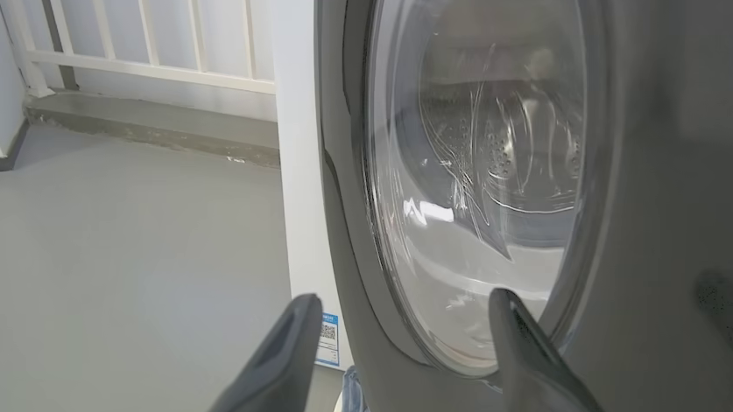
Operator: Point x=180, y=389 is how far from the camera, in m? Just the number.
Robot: 0.64
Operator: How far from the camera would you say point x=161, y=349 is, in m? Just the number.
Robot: 0.71
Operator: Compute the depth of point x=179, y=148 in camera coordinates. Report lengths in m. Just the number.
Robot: 1.44
